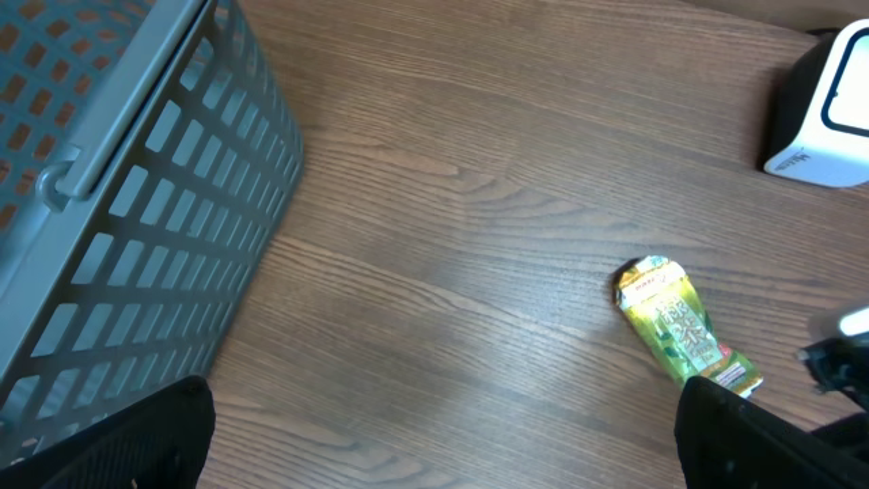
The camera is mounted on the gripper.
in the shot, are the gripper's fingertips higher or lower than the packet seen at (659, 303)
lower

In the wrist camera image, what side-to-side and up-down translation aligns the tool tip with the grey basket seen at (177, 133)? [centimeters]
13.4cm left and 2.4cm up

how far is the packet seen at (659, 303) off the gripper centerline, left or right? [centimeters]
19.8cm right

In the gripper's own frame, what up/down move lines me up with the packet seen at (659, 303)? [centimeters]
14.5cm down

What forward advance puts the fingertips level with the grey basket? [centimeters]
around 15.8cm

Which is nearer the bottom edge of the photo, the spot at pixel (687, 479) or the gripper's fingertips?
the spot at pixel (687, 479)

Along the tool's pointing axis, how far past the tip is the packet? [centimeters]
around 25.7cm

